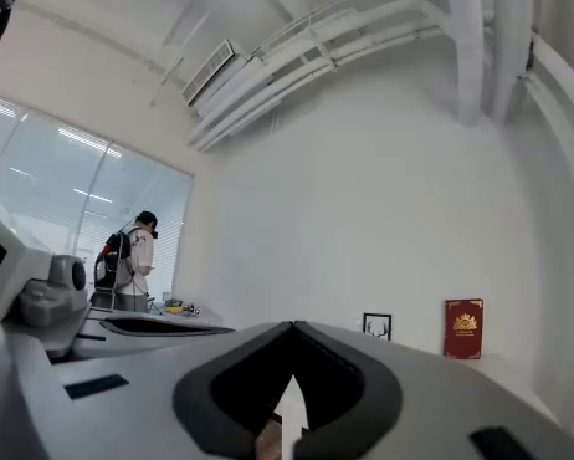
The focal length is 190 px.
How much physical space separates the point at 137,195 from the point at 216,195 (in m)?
0.93

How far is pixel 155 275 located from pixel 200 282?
1.694 feet

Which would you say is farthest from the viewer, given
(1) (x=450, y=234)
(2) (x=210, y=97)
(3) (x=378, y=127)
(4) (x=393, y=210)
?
(2) (x=210, y=97)

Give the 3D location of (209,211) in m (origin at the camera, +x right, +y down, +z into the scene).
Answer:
(-1.000, -0.233, 2.326)

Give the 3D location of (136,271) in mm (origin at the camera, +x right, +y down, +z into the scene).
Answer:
(-1101, 296, 1149)

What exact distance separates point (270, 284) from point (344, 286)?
1.930ft

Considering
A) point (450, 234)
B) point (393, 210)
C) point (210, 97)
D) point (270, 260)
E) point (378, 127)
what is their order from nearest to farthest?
point (450, 234) < point (393, 210) < point (378, 127) < point (270, 260) < point (210, 97)

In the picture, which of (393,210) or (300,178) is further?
(300,178)

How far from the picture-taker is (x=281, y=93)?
4.873ft

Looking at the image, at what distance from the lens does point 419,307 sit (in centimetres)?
74.0

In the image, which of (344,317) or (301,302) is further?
(301,302)

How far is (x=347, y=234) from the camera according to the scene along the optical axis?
1082mm

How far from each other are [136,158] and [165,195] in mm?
556

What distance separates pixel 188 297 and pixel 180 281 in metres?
0.21

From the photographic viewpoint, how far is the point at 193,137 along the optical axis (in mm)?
2121

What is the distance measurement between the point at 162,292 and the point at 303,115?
2.39m

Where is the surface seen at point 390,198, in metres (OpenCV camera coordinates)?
(0.579, -0.180, 0.958)

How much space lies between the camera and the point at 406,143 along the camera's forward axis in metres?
0.95

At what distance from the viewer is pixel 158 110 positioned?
6.213 feet

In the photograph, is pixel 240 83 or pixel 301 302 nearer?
pixel 301 302

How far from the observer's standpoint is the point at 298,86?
1386 mm

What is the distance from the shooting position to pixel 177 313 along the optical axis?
1.51m

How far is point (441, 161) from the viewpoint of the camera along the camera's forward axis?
80.2cm
